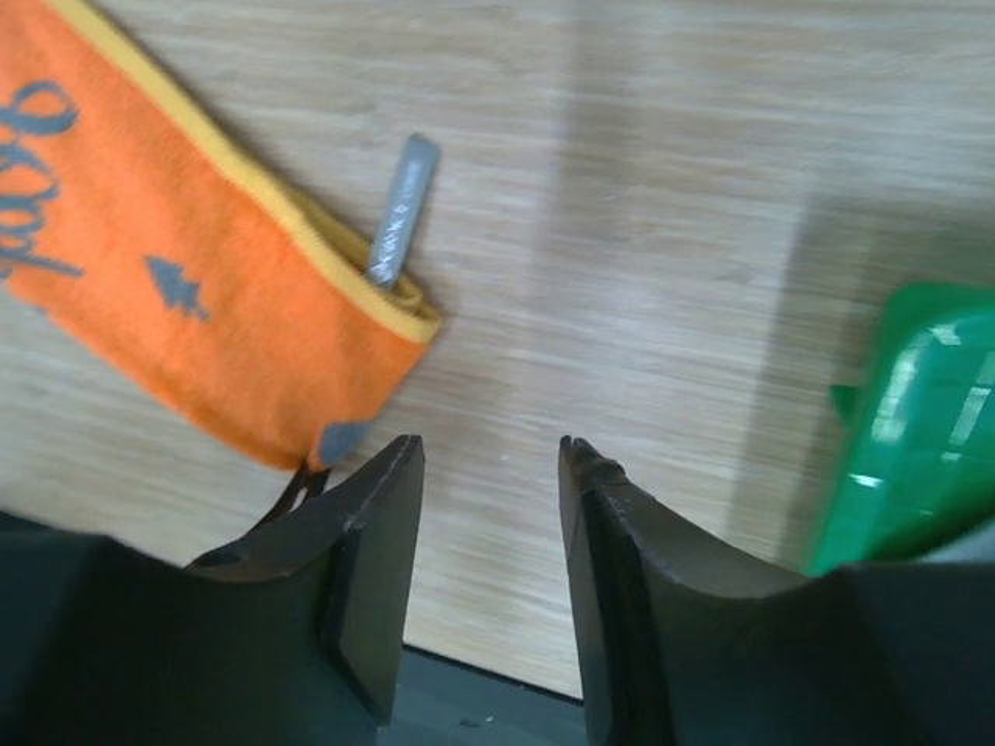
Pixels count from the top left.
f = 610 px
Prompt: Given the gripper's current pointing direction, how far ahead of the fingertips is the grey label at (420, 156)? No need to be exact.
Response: 12 cm

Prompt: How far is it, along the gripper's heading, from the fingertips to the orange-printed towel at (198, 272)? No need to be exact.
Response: 12 cm

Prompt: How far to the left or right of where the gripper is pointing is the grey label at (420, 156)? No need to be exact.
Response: 3 cm to the left

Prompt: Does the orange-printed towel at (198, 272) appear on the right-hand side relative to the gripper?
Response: nope

